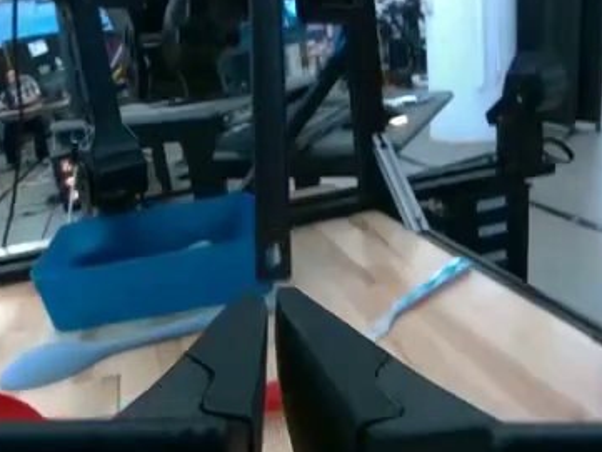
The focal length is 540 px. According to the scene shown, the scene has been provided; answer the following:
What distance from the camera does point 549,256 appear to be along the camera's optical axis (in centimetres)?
270.8

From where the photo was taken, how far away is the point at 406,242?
2.219ft

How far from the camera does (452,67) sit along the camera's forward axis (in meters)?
4.222

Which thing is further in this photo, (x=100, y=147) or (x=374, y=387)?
(x=100, y=147)

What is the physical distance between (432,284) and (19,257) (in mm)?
553

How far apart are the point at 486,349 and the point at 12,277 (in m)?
0.575

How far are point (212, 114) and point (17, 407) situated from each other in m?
0.753

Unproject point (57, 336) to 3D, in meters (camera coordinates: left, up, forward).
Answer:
(0.250, -0.113, 0.525)

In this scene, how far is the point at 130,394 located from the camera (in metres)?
0.422

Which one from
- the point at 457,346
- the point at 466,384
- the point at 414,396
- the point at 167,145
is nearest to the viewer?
the point at 414,396

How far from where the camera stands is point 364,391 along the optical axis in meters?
0.067

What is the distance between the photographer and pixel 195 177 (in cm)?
107.7

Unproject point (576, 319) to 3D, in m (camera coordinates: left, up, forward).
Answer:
(-0.217, -0.075, 0.470)

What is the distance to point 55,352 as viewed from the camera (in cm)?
46.9

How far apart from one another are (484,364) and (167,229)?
42.5 cm

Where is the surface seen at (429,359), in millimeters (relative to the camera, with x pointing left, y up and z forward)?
(-97, -103, 440)

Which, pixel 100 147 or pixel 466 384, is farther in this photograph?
pixel 100 147

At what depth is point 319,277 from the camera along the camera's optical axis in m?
0.603

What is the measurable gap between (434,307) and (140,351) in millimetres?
271

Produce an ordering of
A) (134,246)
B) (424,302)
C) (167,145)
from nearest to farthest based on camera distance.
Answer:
(424,302) < (134,246) < (167,145)

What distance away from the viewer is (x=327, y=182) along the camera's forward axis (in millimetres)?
1018

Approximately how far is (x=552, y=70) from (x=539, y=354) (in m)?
0.518

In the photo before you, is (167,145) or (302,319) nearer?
(302,319)
